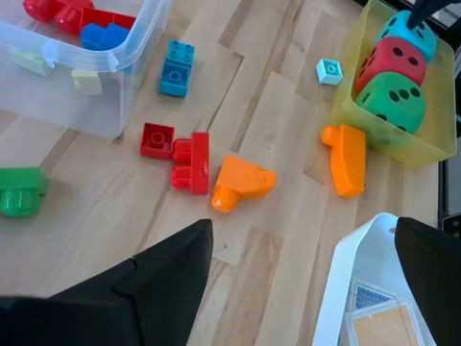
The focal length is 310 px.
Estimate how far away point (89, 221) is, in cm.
29.8
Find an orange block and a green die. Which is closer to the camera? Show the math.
Orange block: at (247, 181), depth ≈ 34.4 cm
Green die: at (392, 97), depth ≈ 41.7 cm
Comparison: 34.4 < 41.7
Closer: orange block
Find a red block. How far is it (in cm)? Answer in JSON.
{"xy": [191, 149], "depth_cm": 33.6}
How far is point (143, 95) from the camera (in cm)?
37.1
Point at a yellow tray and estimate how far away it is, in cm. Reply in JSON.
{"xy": [417, 149], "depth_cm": 44.7}
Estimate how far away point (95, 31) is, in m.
0.322
